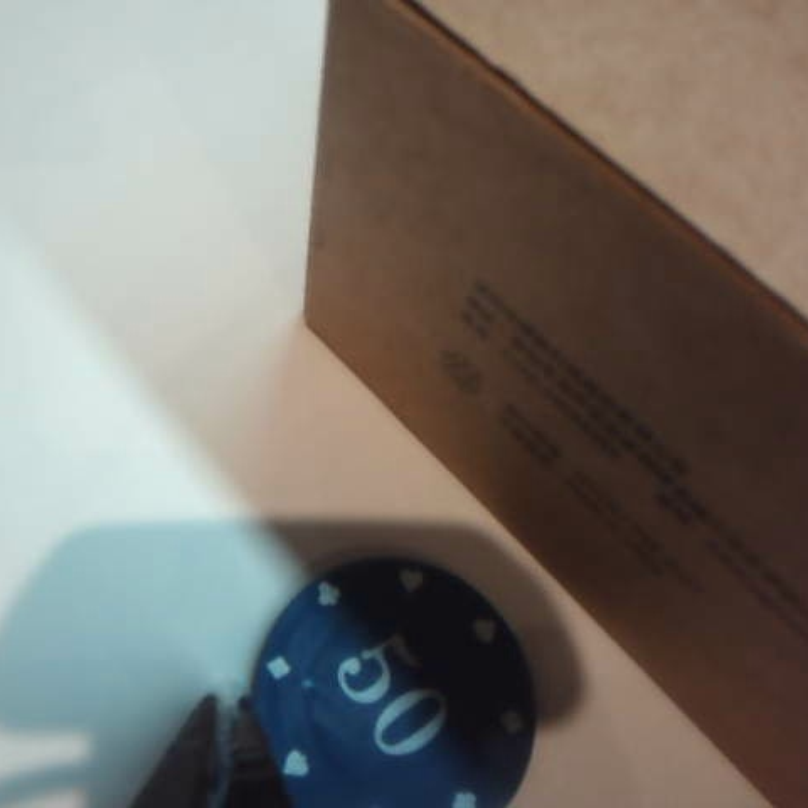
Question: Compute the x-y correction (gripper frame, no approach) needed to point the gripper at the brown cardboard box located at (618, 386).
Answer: right: 1.6in, up: 1.7in

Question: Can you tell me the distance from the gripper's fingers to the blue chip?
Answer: 0.9in

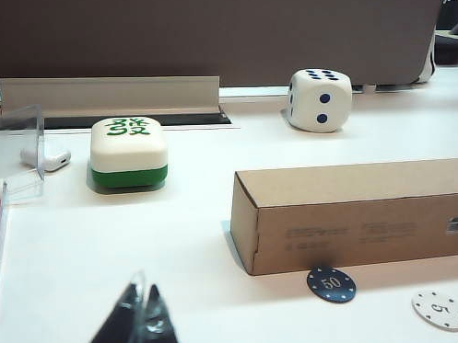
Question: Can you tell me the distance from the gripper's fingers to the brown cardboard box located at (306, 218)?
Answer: 10.6in

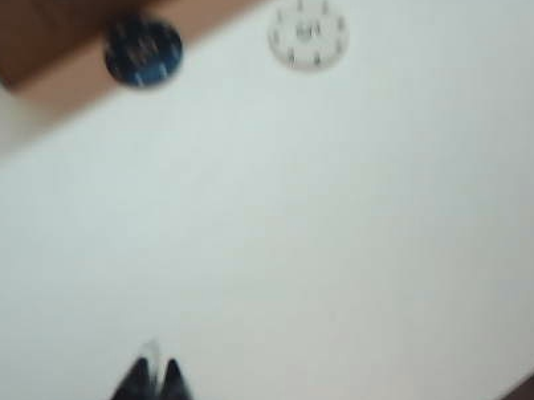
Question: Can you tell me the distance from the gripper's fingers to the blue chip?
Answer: 8.4in

